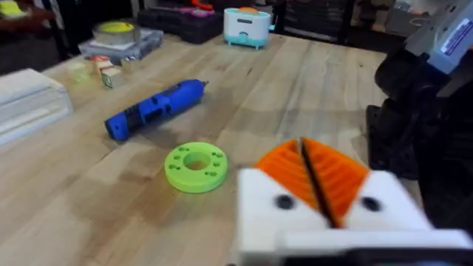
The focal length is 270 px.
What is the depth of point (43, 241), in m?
0.292
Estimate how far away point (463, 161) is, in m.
1.473
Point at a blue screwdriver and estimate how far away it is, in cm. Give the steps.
Position in the image: (154, 109)
Endpoints: (151, 96), (163, 120)
Apparent size = √((163 − 151)² + (120 − 96)²) = 27 px
Real size ≈ 4.9 cm
Depth = focal length × real size ÷ apparent size = 270 × 4.9 ÷ 27 = 49.0 cm
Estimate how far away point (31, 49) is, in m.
2.757
